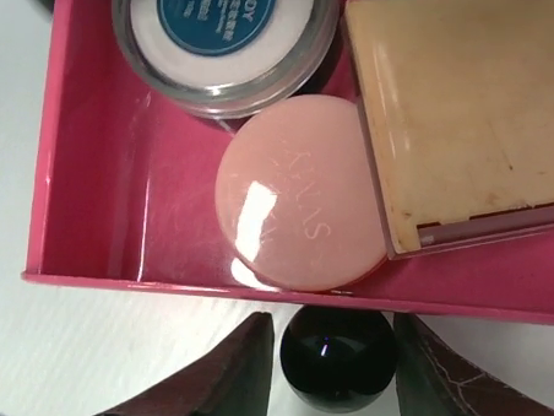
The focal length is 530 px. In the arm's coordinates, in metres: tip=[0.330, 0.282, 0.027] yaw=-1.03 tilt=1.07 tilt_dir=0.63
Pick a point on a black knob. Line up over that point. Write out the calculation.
Black knob: at (338, 363)
Where the gripper would land: (329, 320)
Gap right in the image ≈ 0.006 m
Gap up in the image ≈ -0.011 m
Image right, in the arm's axes = (cos(yaw), sin(yaw)) = (cos(-1.03), sin(-1.03)) = (0.515, -0.857)
Image up, in the arm's axes = (-sin(yaw), cos(yaw)) = (0.857, 0.515)
Move = gap right × image right + gap up × image up = 0.006 × (0.515, -0.857) + (-0.011) × (0.857, 0.515) = (-0.006, -0.011) m
New position = tip + move = (0.330, 0.282) + (-0.006, -0.011) = (0.324, 0.271) m
Distance to move = √((-0.006)² + (-0.011)²) = 0.013 m
Lined up already (within 0.02 m)? 0.013 < 0.02, so yes
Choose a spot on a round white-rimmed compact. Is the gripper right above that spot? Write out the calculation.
Round white-rimmed compact: at (217, 14)
Where the gripper would land: (329, 320)
Gap right in the image ≈ -0.023 m
Gap up in the image ≈ 0.074 m
Image right, in the arm's axes = (cos(yaw), sin(yaw)) = (cos(-1.03), sin(-1.03)) = (0.515, -0.857)
Image up, in the arm's axes = (-sin(yaw), cos(yaw)) = (0.857, 0.515)
Move = gap right × image right + gap up × image up = -0.023 × (0.515, -0.857) + 0.074 × (0.857, 0.515) = (0.052, 0.058) m
New position = tip + move = (0.330, 0.282) + (0.052, 0.058) = (0.382, 0.340) m
Distance to move = √(0.052² + 0.058²) = 0.078 m
Lined up (within 0.02 m)? 0.078 ≥ 0.02, so no
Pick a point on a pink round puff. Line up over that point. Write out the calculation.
Pink round puff: at (303, 192)
Where the gripper would land: (329, 320)
Gap right in the image ≈ -0.003 m
Gap up in the image ≈ 0.031 m
Image right, in the arm's axes = (cos(yaw), sin(yaw)) = (cos(-1.03), sin(-1.03)) = (0.515, -0.857)
Image up, in the arm's axes = (-sin(yaw), cos(yaw)) = (0.857, 0.515)
Move = gap right × image right + gap up × image up = -0.003 × (0.515, -0.857) + 0.031 × (0.857, 0.515) = (0.025, 0.019) m
New position = tip + move = (0.330, 0.282) + (0.025, 0.019) = (0.355, 0.301) m
Distance to move = √(0.025² + 0.019²) = 0.031 m
Lined up already (within 0.02 m)? 0.031 ≥ 0.02, so no
